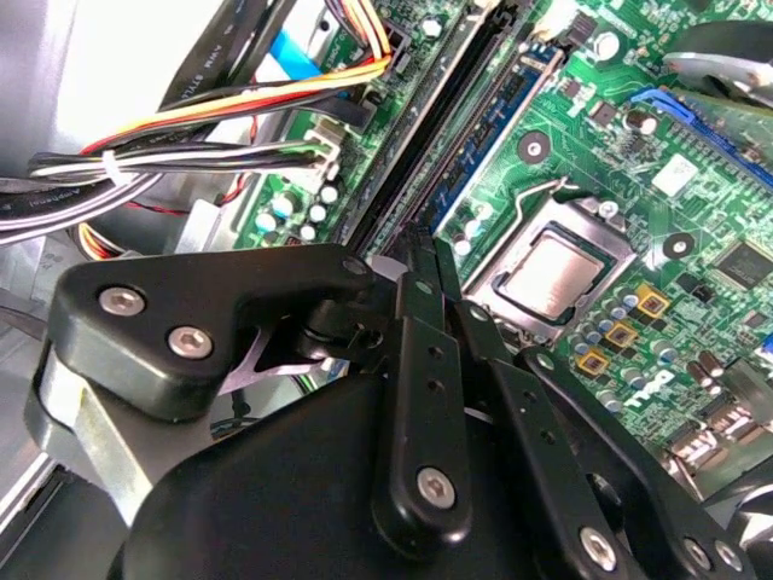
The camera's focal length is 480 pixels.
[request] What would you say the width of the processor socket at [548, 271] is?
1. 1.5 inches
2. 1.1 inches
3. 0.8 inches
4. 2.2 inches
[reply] 4
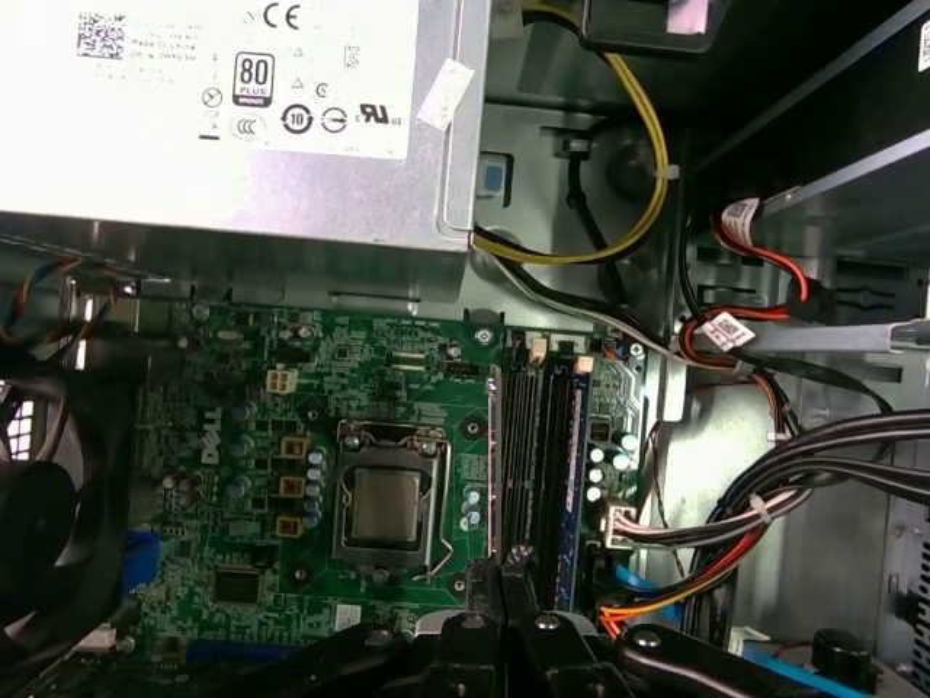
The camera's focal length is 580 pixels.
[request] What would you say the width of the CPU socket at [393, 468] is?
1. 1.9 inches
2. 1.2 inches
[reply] 1
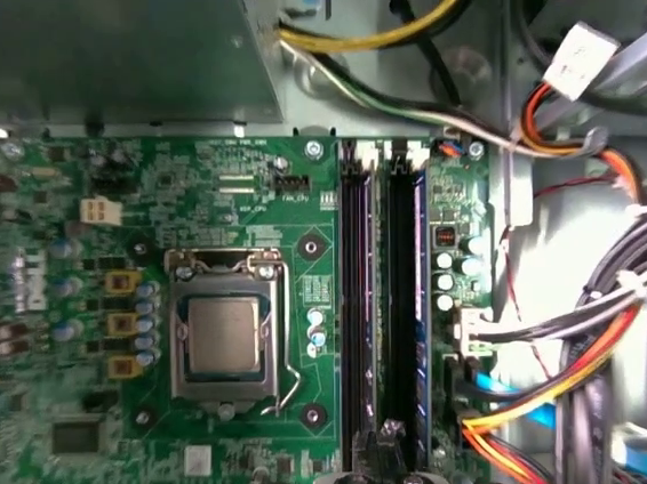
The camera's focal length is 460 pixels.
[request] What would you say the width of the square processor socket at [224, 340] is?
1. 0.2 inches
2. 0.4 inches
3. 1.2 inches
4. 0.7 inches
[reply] 3
